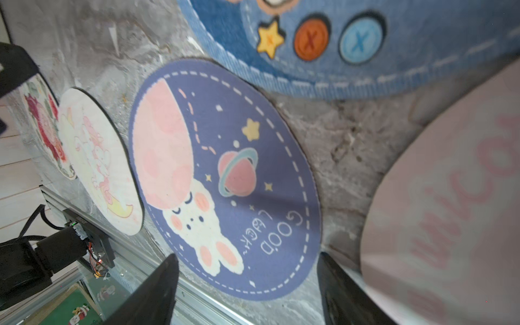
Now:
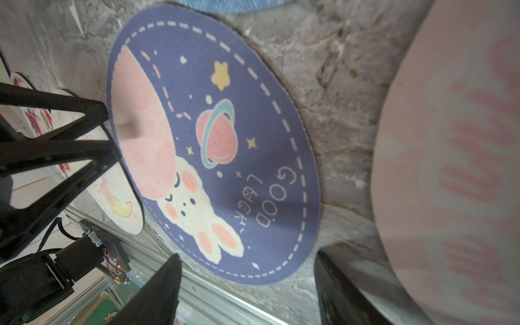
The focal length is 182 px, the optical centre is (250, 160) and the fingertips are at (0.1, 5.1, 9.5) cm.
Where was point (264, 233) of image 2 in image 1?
[266, 258]
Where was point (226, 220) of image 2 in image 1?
[232, 241]
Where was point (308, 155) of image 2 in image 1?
[316, 207]
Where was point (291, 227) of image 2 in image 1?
[291, 258]
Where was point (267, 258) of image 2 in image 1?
[265, 279]
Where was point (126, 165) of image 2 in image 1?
[137, 173]
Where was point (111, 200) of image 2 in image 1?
[109, 198]
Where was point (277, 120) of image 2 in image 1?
[294, 175]
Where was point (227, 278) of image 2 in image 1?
[221, 290]
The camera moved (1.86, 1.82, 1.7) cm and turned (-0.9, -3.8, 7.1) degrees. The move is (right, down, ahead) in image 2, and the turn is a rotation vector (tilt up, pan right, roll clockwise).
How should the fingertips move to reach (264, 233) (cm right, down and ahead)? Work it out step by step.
In image 1: (266, 258)
Lens distortion: small
Without the rotation = (266, 258) rotated by (0.9, 3.8, -7.1) degrees = (290, 252)
Disparity in x = 290 - 264 = 26 px
Pixels from centre = 290 - 250 = 40 px
Depth = (focal length · move right - pixels from centre · move ahead) / disparity = (182 · 1.86 - 40 · 1.7) / 26 = (338.52 - 68) / 26 = 270.52 / 26 = 10.4 cm
Right of the camera ≈ 0.8 cm
Down from the camera ≈ 3.9 cm
Offset = (right, down, depth) - fingertips = (0.8, 3.9, 10.4) - (0.1, 5.1, 9.5) = (0.7, -1.2, 0.9) cm
Is that point where the fingertips would close? maybe
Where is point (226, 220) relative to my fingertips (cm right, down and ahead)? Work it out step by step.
In image 1: (232, 241)
Lens distortion: small
Without the rotation = (232, 241) rotated by (0.9, 3.8, -7.1) degrees = (254, 238)
Disparity in x = 254 - 226 = 28 px
Pixels from centre = 254 - 250 = 4 px
Depth = (focal length · move right - pixels from centre · move ahead) / disparity = (182 · 1.86 - 4 · 1.7) / 28 = (338.52 - 6.8) / 28 = 331.72 / 28 = 11.8 cm
Right of the camera ≈ -1.6 cm
Down from the camera ≈ 3.6 cm
Offset = (right, down, depth) - fingertips = (-1.6, 3.6, 11.8) - (0.1, 5.1, 9.5) = (-1.7, -1.5, 2.3) cm
Is that point where the fingertips would close? no
